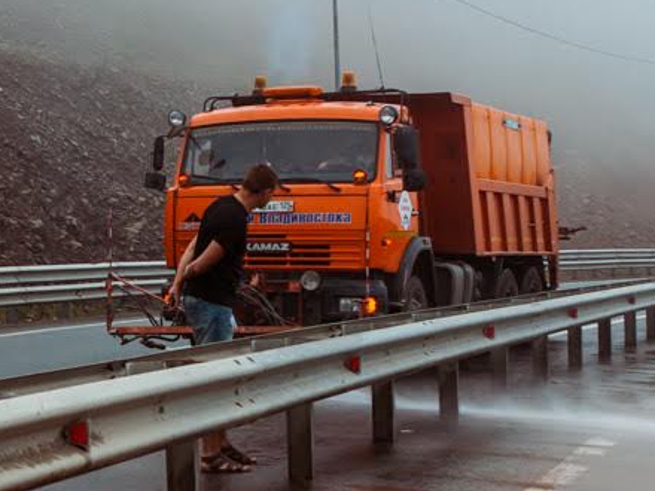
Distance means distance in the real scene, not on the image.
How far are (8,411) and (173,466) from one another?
219 centimetres

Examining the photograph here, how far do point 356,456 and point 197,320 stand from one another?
4.58 feet

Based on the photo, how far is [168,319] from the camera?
13147 mm

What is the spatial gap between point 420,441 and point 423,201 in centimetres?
634

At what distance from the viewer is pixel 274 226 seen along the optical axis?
14.2 m

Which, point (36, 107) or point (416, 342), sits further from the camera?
point (36, 107)

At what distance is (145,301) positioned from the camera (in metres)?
14.5

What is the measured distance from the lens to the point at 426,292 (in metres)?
16.0

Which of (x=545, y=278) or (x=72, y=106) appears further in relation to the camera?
(x=72, y=106)

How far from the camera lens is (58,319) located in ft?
84.1

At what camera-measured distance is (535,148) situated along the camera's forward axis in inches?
784

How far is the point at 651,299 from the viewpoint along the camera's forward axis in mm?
19246

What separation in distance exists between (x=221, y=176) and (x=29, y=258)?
17882 millimetres

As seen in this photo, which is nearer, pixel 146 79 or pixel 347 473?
pixel 347 473

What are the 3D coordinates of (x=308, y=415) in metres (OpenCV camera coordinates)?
(-0.11, 1.00, 8.79)

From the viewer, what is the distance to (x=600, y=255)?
41961 mm

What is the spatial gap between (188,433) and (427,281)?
9.62 metres

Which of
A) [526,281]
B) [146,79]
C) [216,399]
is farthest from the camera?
[146,79]

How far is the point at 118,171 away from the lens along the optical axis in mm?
37912

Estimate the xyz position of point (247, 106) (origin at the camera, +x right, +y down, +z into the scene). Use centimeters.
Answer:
(-84, -148, 1595)

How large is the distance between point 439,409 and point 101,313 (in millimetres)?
15756

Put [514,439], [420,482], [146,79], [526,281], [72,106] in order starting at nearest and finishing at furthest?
[420,482], [514,439], [526,281], [72,106], [146,79]

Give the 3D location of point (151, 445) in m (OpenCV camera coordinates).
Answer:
(-0.72, 0.82, 6.13)
